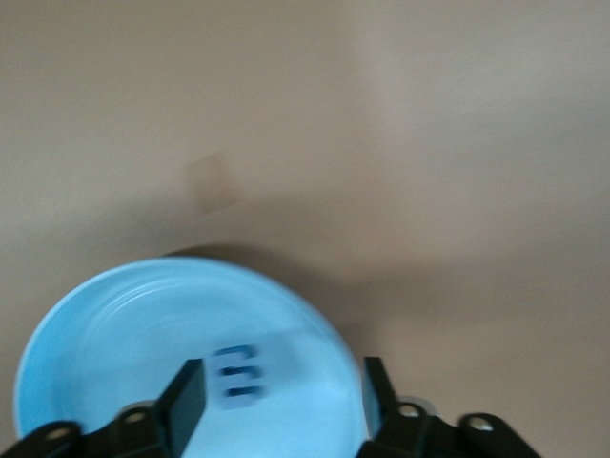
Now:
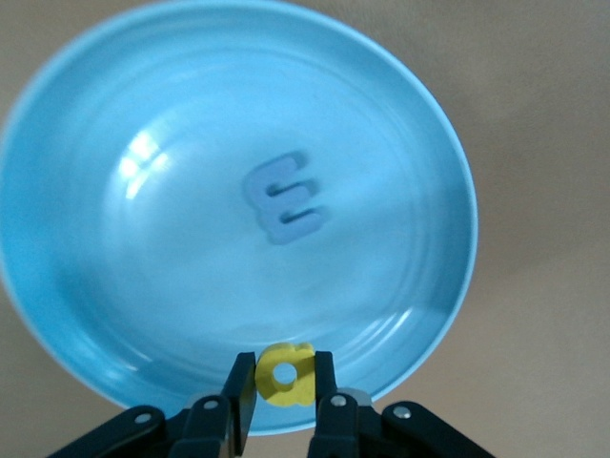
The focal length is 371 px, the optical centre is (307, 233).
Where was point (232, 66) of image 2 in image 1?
[217, 288]
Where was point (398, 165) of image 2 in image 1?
[321, 376]
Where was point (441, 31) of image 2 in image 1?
[368, 291]
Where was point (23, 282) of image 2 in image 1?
[27, 398]
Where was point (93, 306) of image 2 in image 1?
hidden
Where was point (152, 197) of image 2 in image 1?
[141, 354]
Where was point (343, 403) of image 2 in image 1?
on the gripper
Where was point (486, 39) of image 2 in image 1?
[400, 303]
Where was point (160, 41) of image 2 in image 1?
[173, 269]
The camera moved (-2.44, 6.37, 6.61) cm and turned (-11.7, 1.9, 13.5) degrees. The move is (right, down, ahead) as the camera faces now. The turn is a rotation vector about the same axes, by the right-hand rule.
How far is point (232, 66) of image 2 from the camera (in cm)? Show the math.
Same point in image 1: (217, 288)
Lens distortion: small
Without the rotation = (217, 288) rotated by (11.7, -1.9, -13.5) degrees = (212, 233)
Shift in y = 233 - 66 = 167 px
Pixels from centre = 233 - 233 = 0 px
Depth = (focal length * move down - pixels from centre * move ahead) / shift = (371 * 6.37 - 0 * 6.61) / 167 = (2363.27 - 0) / 167 = 2363.27 / 167 = 14.2 cm
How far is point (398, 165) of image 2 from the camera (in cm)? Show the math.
Same point in image 1: (321, 376)
Lens distortion: small
Without the rotation = (321, 376) rotated by (11.7, -1.9, -13.5) degrees = (331, 289)
Shift in y = 289 - 165 = 124 px
Pixels from centre = 289 - 233 = 56 px
Depth = (focal length * move down - pixels from centre * move ahead) / shift = (371 * 6.37 - 56 * 6.61) / 124 = (2363.27 - 370.16) / 124 = 1993.11 / 124 = 16.1 cm
